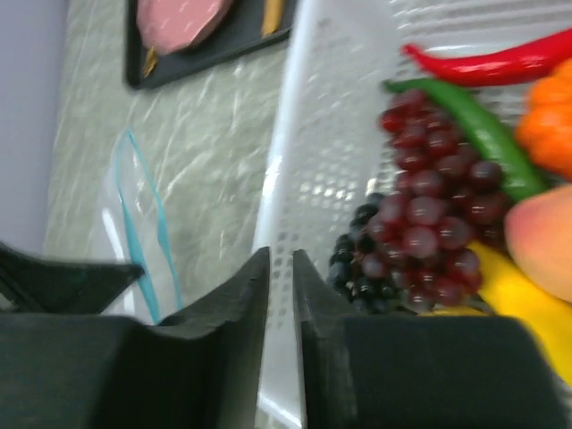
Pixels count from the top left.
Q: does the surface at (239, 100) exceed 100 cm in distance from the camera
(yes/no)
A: No.
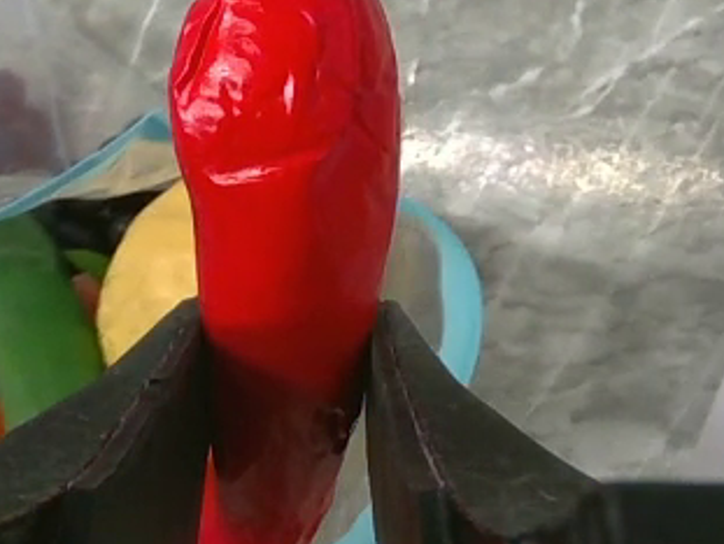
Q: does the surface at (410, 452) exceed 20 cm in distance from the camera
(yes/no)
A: No.
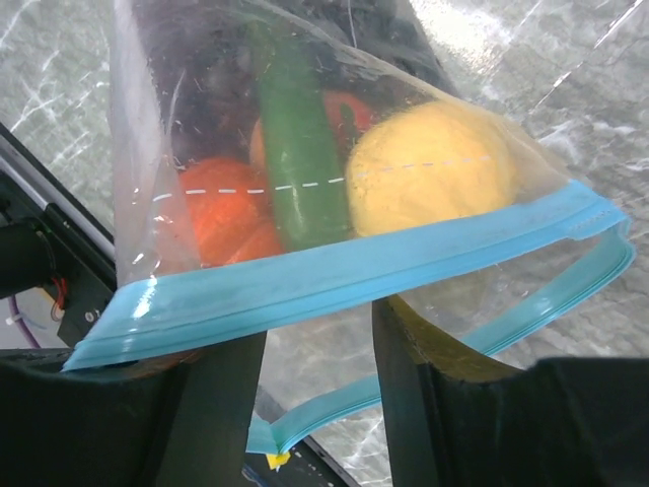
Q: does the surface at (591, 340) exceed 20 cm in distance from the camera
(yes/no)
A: Yes.
